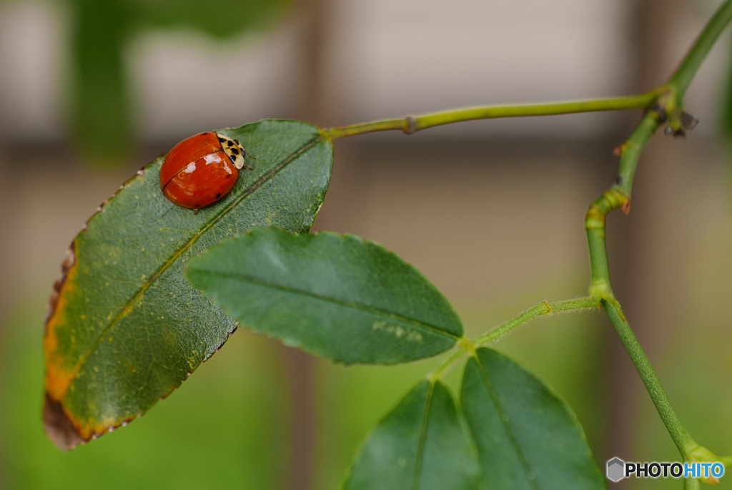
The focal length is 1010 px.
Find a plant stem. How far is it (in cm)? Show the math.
Position in the image: (495, 113)
Endpoints: (325, 130), (656, 98)
Span in pixels = sqrt((656 - 325)**2 + (130 - 98)**2) = 333 px
Physical span ~ 2.6 cm
Depth = focal length * physical span / span in pixels = 1010 * 2.6 / 333 = 7.9 cm
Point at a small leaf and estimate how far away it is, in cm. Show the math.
Position in the image: (147, 287)
Endpoints: (43, 419), (303, 122)
Span in pixels = sqrt((303 - 43)**2 + (419 - 122)**2) = 395 px
Physical span ~ 3.1 cm
Depth = focal length * physical span / span in pixels = 1010 * 3.1 / 395 = 7.9 cm
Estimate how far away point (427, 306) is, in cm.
7.5
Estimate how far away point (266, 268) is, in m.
0.072
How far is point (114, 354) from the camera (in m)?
0.079
